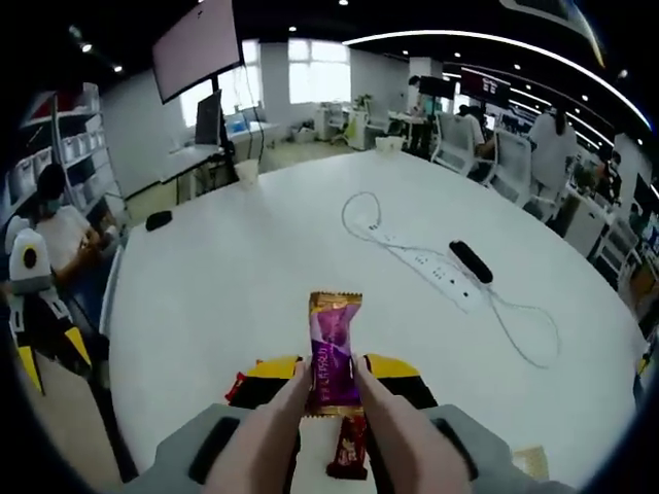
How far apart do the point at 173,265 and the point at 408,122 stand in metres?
3.724

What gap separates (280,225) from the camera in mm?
465

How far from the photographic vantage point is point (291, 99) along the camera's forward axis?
12.601 feet

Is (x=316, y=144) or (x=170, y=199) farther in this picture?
(x=316, y=144)

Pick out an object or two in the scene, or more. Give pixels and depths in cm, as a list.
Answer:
- purple candy (332, 350): 12.2 cm

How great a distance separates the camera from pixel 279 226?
462 mm

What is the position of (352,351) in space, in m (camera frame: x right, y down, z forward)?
(0.025, 0.121, 0.255)

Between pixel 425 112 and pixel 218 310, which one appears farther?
pixel 425 112

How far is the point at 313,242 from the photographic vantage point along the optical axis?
0.418 m

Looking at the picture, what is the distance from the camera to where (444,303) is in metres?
0.304

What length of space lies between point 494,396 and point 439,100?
406.8 centimetres

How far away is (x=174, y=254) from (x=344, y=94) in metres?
5.524

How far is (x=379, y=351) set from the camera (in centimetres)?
25.2

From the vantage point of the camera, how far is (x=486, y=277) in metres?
0.320

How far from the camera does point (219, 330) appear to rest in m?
0.271

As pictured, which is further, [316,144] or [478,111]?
[316,144]

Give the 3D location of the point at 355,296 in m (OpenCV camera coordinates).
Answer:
(0.016, 0.029, 0.150)

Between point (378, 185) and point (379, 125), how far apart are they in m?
3.264
